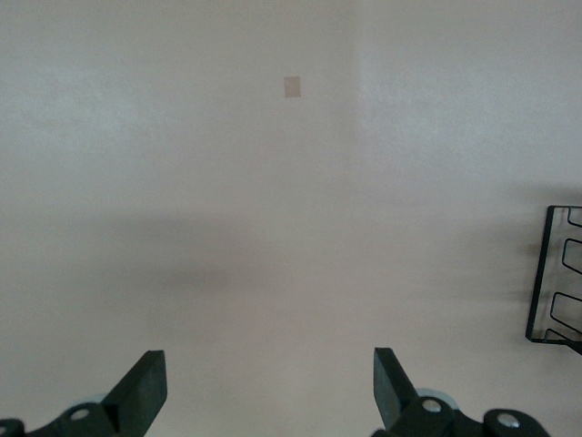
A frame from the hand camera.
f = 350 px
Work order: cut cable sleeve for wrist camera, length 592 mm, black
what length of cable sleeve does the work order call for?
The work order calls for 592 mm of cable sleeve.
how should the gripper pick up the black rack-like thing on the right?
Move over so all of it is in view, then close gently on a solid outer edge rather than the thin inner bars.
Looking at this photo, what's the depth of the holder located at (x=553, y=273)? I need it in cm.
56.2cm
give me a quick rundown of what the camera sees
Mostly a bare, pale, slightly shiny surface with soft shadows and a small pinkish-beige square near the top. Two black gripper fingers come in from the bottom edge. A black frame with bent thin bars is cut off at the right.
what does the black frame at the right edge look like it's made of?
Black-coated metal wire, by the look of it
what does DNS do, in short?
Turns domain names into IP addresses
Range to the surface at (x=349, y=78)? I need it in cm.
51.9cm
